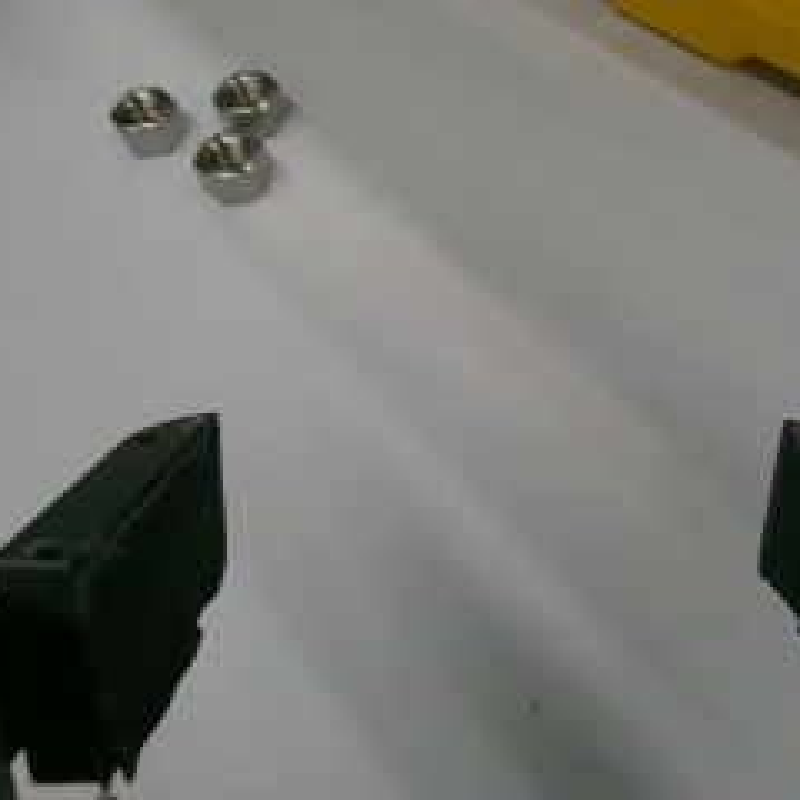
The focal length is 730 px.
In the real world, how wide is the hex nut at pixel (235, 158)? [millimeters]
approximately 21 millimetres
